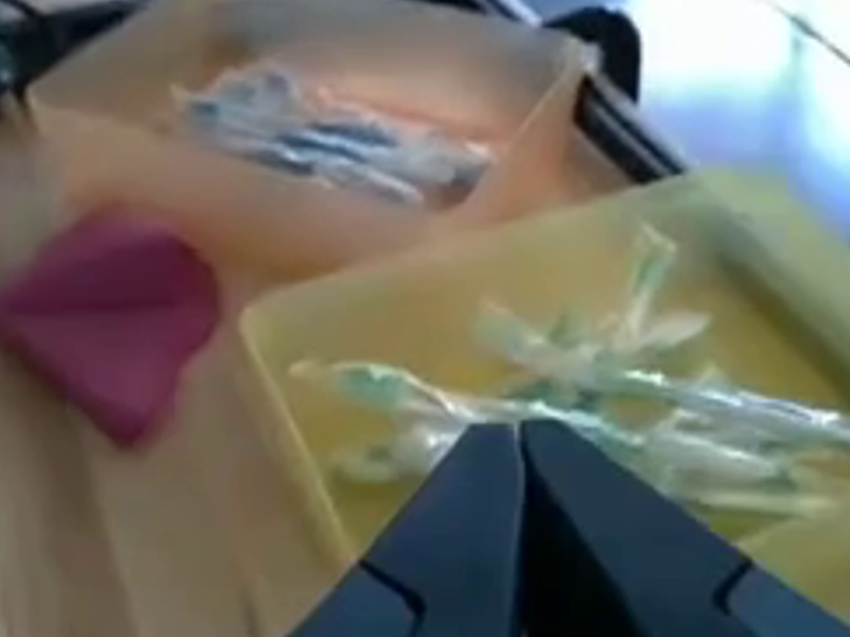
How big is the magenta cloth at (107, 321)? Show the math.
Real span ≈ 8.9 cm
Opposite edges: (54, 384), (176, 240)
Span in the image = √((176 − 54)² + (384 − 240)²) = 189 px
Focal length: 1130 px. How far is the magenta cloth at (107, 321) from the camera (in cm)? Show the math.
Depth = focal length × real span / span in the image = 1130 × 8.9 / 189 = 53.2 cm
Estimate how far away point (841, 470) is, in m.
0.442
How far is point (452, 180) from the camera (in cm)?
60.3
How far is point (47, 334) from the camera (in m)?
0.526
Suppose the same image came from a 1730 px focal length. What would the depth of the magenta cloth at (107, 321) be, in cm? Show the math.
Depth = focal length × real span / span in the image = 1730 × 8.9 / 189 = 81.5 cm
